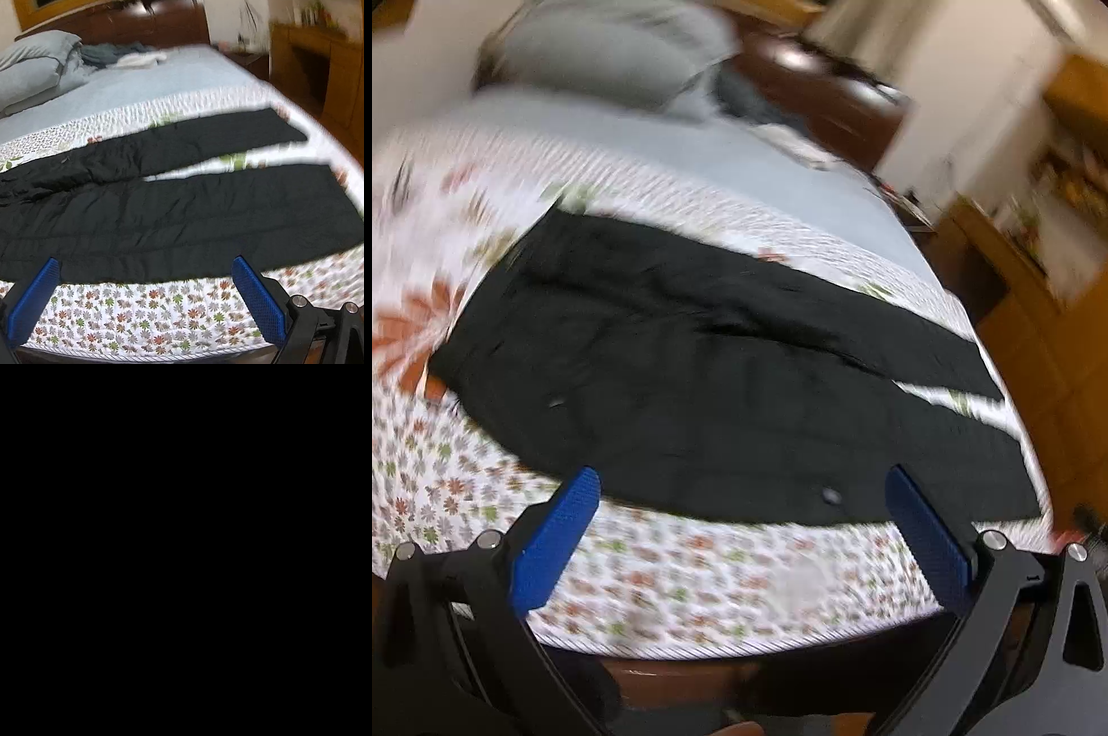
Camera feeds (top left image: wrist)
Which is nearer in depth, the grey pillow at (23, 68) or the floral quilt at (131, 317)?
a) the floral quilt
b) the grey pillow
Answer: a
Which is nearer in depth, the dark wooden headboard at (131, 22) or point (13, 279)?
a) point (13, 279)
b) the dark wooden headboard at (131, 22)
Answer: a
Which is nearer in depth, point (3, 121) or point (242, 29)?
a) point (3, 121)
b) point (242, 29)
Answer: a
